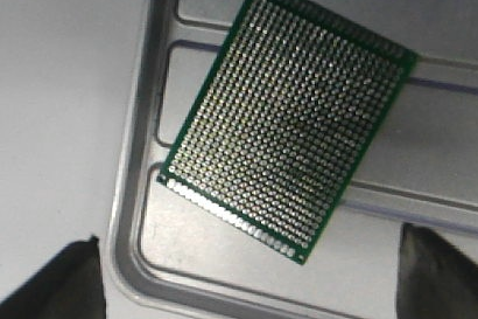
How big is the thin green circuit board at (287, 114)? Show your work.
Actual span ≈ 8.0 cm
Edges: (233, 224), (338, 15)
Span in the image = √((338 - 233)² + (224 - 15)²) = 234 px
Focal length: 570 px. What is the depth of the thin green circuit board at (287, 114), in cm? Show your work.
Depth = focal length · actual span / span in the image = 570 · 8.0 / 234 = 19.5 cm
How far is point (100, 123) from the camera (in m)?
0.214
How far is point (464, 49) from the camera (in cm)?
18.4
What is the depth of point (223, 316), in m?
0.206
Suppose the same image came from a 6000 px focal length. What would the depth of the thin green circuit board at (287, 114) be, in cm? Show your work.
Depth = focal length · actual span / span in the image = 6000 · 8.0 / 234 = 205.1 cm
